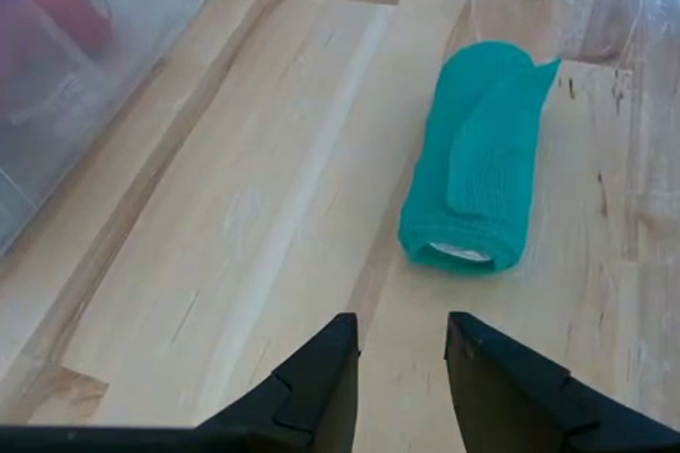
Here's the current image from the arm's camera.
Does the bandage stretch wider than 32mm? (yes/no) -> Yes.
